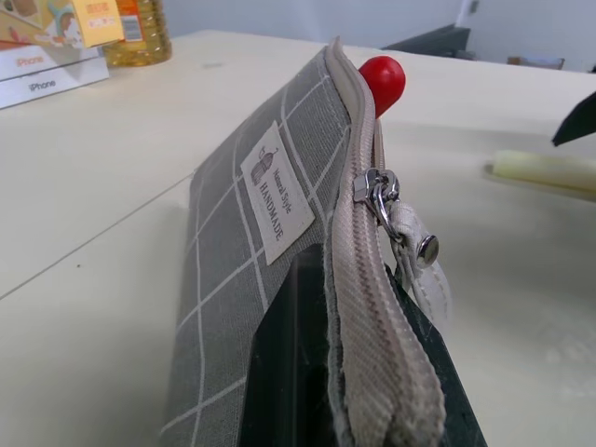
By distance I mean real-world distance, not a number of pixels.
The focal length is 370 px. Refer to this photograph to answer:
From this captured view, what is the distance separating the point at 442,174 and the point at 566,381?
0.570ft

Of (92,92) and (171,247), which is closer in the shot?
(171,247)

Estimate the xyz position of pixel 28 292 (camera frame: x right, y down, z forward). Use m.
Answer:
(-0.146, 0.037, 0.198)

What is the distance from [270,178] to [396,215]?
0.072 m

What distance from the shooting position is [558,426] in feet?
0.450

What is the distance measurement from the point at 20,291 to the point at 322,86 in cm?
19.3

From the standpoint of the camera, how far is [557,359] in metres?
0.160

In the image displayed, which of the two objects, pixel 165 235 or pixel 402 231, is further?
pixel 165 235

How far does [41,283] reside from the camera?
203 mm

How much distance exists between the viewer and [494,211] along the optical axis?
0.249 m

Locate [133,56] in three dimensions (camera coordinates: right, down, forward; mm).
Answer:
(-250, -260, 560)

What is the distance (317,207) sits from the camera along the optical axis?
11.3 centimetres

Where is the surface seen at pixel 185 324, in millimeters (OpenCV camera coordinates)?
(-50, 45, 167)

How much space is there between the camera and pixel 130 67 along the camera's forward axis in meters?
0.569

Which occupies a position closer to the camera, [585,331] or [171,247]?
[585,331]

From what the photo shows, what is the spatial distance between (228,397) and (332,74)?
0.384 ft

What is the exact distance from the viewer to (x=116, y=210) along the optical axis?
0.850 ft

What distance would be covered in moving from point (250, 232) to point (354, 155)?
6.2 cm

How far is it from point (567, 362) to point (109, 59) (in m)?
0.655

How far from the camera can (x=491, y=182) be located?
279mm

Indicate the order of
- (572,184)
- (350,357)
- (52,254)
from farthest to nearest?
(572,184) → (52,254) → (350,357)

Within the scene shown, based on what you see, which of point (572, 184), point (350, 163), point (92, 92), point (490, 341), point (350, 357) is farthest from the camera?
point (92, 92)

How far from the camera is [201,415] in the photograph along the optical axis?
0.123 metres
